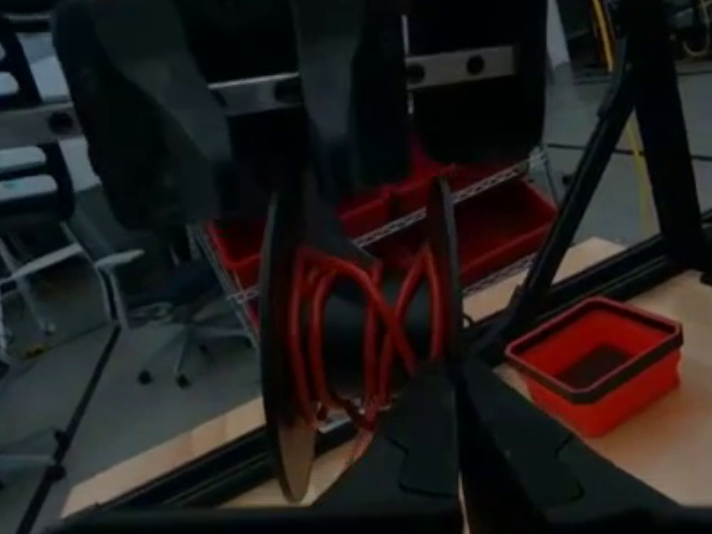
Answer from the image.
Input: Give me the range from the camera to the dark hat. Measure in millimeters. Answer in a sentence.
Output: I can't see the dark hat here.
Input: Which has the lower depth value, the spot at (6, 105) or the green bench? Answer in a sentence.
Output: I don't see a green bench.
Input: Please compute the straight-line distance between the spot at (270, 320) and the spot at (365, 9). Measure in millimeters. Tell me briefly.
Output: Around 95 millimetres, point to point.
